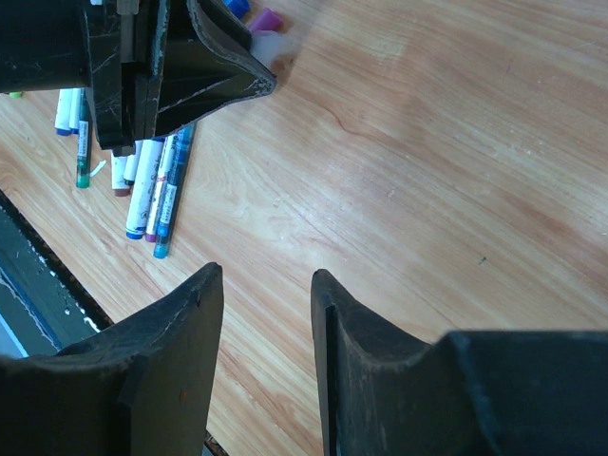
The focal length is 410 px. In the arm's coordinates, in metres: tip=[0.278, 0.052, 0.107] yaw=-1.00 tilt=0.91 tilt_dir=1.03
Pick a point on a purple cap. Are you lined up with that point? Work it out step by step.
Purple cap: at (267, 21)
Where the gripper would land if lowered vertically: (357, 243)
Gap right in the picture ≈ -0.053 m
Gap up in the picture ≈ 0.129 m
Picture right, in the arm's axes = (cos(yaw), sin(yaw)) = (cos(-1.00), sin(-1.00)) = (0.540, -0.841)
Picture up, in the arm's axes = (-sin(yaw), cos(yaw)) = (0.841, 0.540)
Move = gap right × picture right + gap up × picture up = -0.053 × (0.540, -0.841) + 0.129 × (0.841, 0.540) = (0.080, 0.114) m
Target = tip + move = (0.278, 0.052) + (0.080, 0.114) = (0.358, 0.166) m
Length of the move = √(0.080² + 0.114²) = 0.139 m
Lined up (within 0.02 m)? 0.139 ≥ 0.02, so no
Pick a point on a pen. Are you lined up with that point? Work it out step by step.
Pen: at (83, 154)
Where the gripper would land if lowered vertically: (357, 243)
Gap right in the picture ≈ -0.250 m
Gap up in the picture ≈ 0.063 m
Picture right, in the arm's axes = (cos(yaw), sin(yaw)) = (cos(-1.00), sin(-1.00)) = (0.540, -0.841)
Picture up, in the arm's axes = (-sin(yaw), cos(yaw)) = (0.841, 0.540)
Move = gap right × picture right + gap up × picture up = -0.250 × (0.540, -0.841) + 0.063 × (0.841, 0.540) = (-0.082, 0.244) m
Target = tip + move = (0.278, 0.052) + (-0.082, 0.244) = (0.196, 0.296) m
Length of the move = √((-0.082)² + 0.244²) = 0.257 m
Lined up (within 0.02 m)? 0.257 ≥ 0.02, so no
